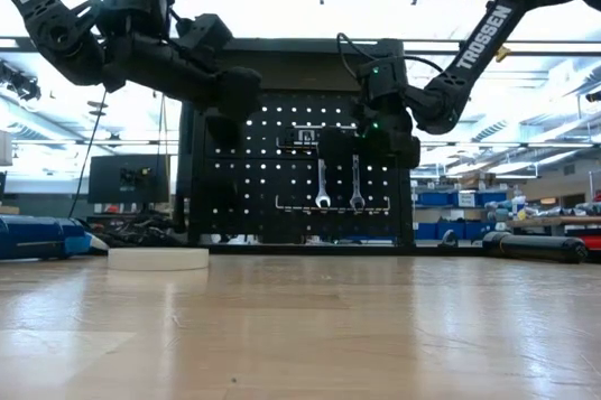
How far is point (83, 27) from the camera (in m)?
0.384
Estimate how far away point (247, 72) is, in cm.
43.0
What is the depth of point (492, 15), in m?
0.493
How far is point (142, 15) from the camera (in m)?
0.414
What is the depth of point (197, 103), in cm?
47.4
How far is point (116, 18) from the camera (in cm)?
42.1
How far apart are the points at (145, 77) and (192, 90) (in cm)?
6.0
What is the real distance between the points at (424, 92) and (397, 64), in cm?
8.5
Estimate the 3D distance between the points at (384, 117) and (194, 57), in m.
0.283
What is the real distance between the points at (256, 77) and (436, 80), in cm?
26.2
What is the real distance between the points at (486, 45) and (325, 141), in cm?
27.3
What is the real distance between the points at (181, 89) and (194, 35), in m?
0.074
